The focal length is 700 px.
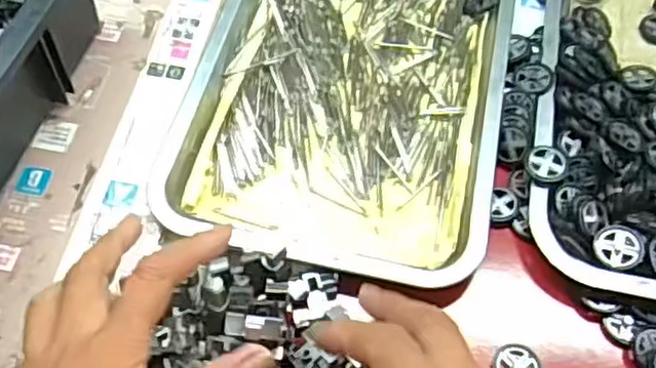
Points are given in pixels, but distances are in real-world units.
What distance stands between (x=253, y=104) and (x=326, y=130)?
0.183 feet

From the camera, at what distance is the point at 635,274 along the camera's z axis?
0.412 metres

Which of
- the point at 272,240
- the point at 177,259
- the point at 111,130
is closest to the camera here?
the point at 177,259

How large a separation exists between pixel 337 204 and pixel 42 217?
0.623 ft

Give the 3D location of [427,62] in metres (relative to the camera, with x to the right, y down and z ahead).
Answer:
(0.074, -0.091, 0.516)

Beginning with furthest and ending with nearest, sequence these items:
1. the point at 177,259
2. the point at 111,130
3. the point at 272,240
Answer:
1. the point at 111,130
2. the point at 272,240
3. the point at 177,259

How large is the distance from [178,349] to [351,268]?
113mm

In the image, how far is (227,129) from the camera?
47.9 cm

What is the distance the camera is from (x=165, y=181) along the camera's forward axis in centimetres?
44.5

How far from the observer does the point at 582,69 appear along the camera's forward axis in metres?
0.483

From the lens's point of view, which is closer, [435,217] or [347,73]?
[435,217]

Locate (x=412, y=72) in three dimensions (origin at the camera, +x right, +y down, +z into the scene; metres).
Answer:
(0.062, -0.082, 0.511)

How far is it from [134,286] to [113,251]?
0.053 metres

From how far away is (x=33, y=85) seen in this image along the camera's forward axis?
1.530 ft

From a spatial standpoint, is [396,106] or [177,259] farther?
[396,106]

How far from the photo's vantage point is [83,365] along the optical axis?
0.309 meters

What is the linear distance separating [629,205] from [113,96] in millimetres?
357

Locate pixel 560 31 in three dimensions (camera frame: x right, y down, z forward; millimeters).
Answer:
(170, -112, 507)

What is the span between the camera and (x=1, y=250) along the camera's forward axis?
0.440 meters

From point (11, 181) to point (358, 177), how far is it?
229 mm

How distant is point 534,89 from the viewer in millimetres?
482

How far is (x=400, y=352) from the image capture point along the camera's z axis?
301 millimetres

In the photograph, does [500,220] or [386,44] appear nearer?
[500,220]
